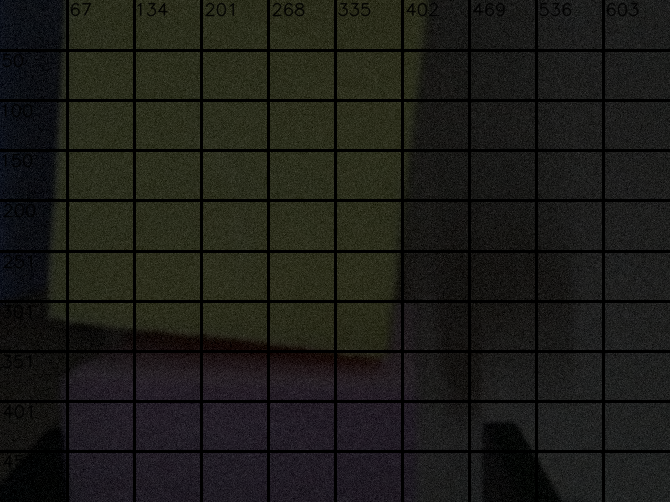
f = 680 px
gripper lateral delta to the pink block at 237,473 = 5 mm left
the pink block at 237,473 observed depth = 113 mm
